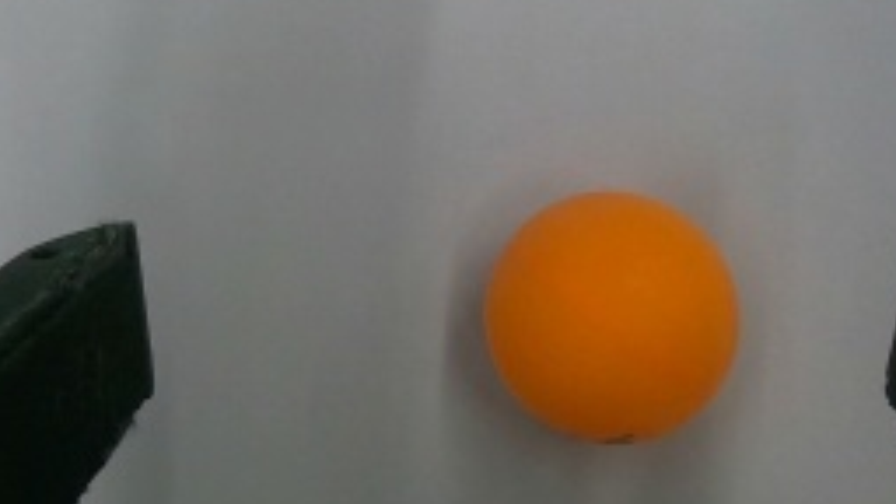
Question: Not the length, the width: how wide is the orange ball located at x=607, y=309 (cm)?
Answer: 3.9 cm

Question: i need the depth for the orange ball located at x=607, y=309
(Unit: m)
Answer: 0.112 m

